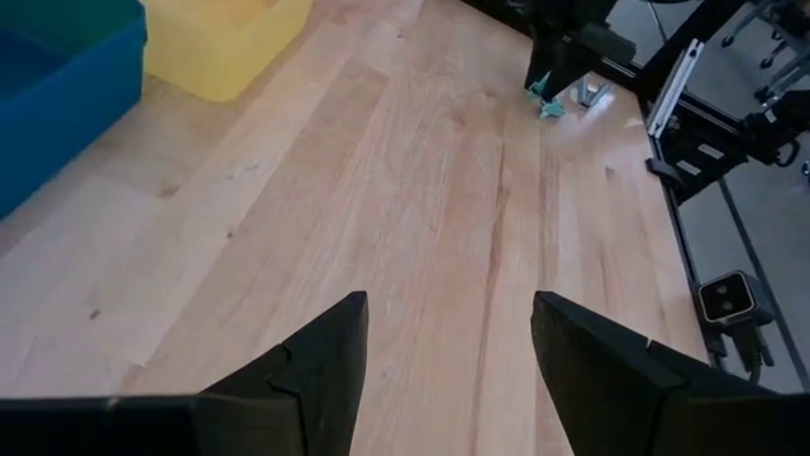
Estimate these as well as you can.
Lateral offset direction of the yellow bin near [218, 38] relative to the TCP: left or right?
Left
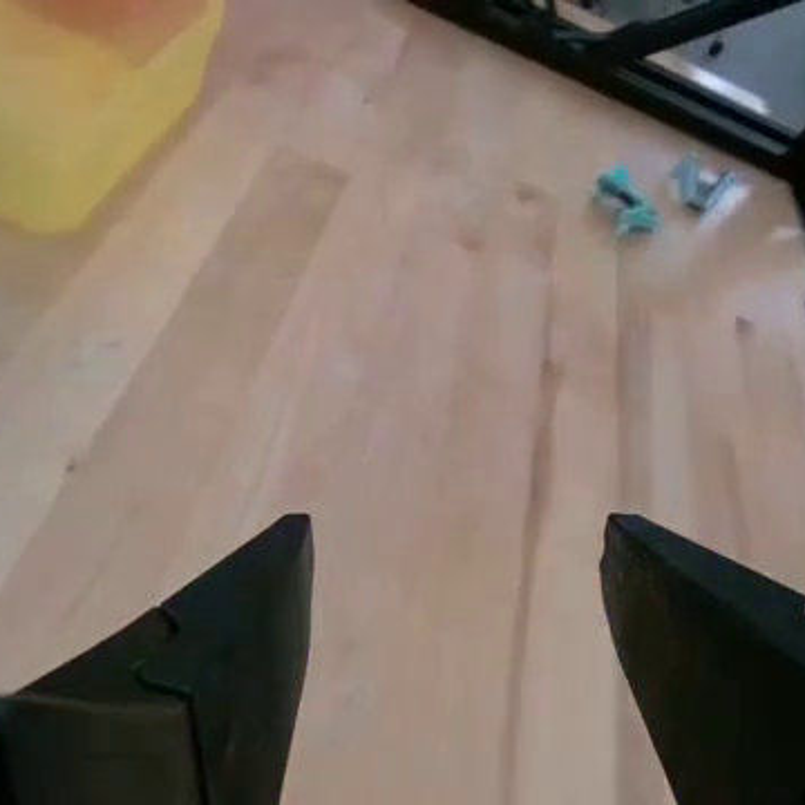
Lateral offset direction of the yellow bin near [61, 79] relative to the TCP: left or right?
Left
